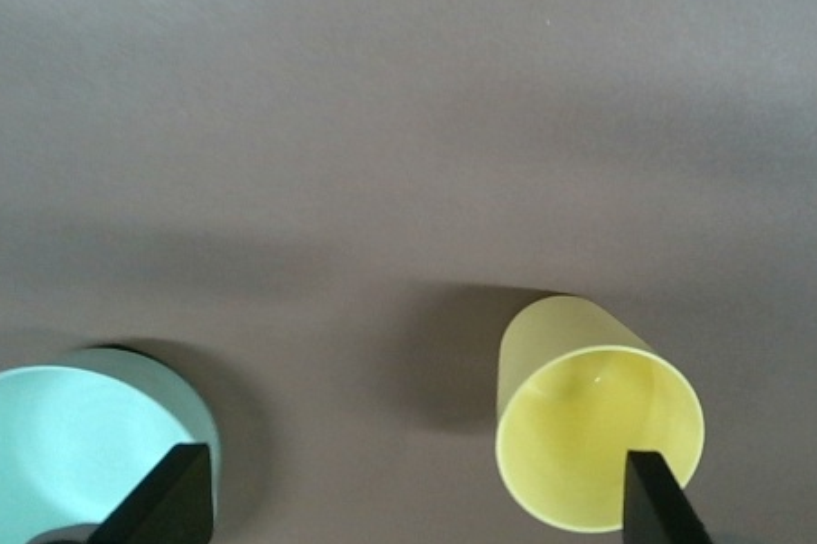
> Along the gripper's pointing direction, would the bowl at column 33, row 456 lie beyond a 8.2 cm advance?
Yes.
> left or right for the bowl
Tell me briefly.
The bowl? left.
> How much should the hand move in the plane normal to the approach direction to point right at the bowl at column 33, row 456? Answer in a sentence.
It's 19.4 cm left and 6.3 cm down.
